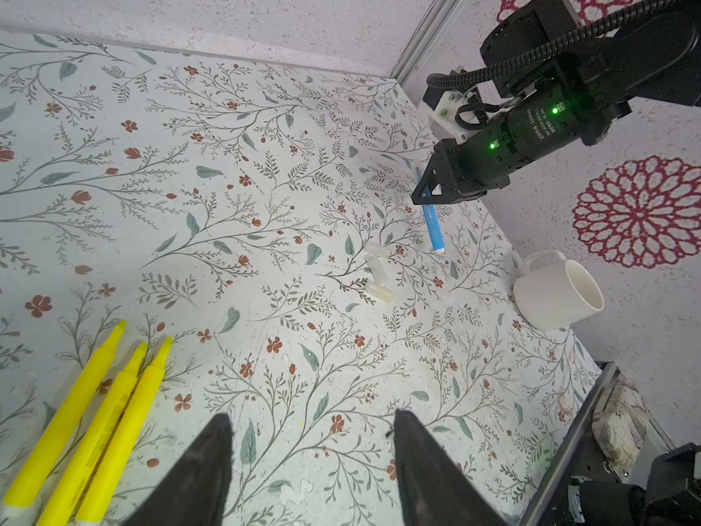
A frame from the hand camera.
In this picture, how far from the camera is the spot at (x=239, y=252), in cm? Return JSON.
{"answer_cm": 30.9}
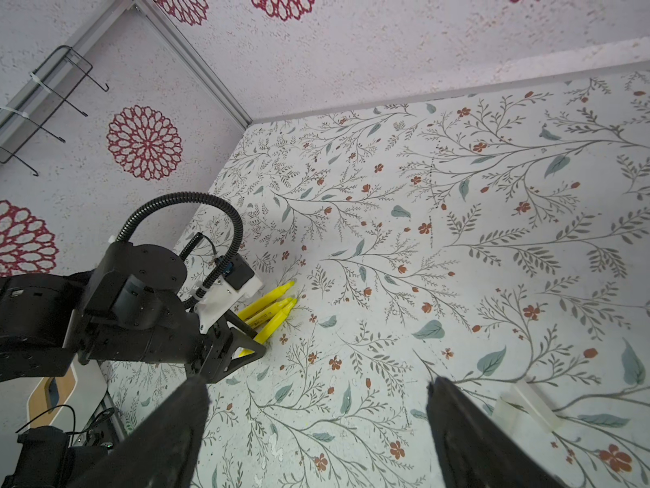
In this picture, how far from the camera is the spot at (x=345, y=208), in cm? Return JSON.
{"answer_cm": 46.2}
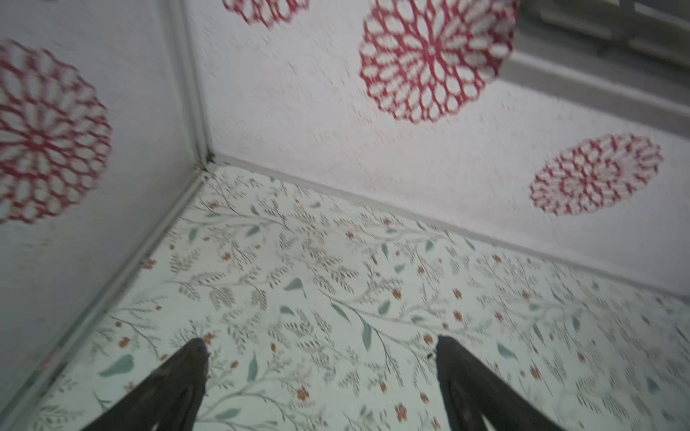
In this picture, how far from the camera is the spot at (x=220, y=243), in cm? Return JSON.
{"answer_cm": 38.7}
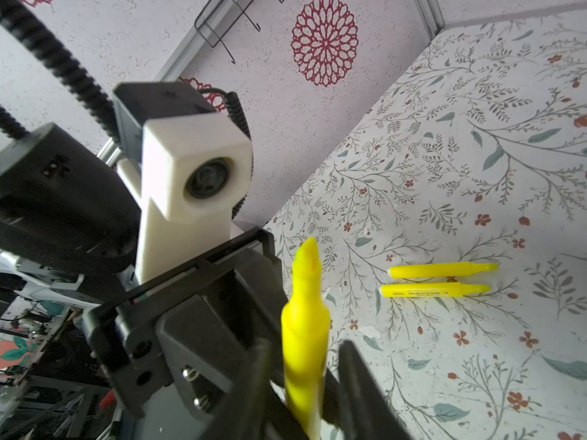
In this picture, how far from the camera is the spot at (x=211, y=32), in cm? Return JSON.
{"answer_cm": 49.5}
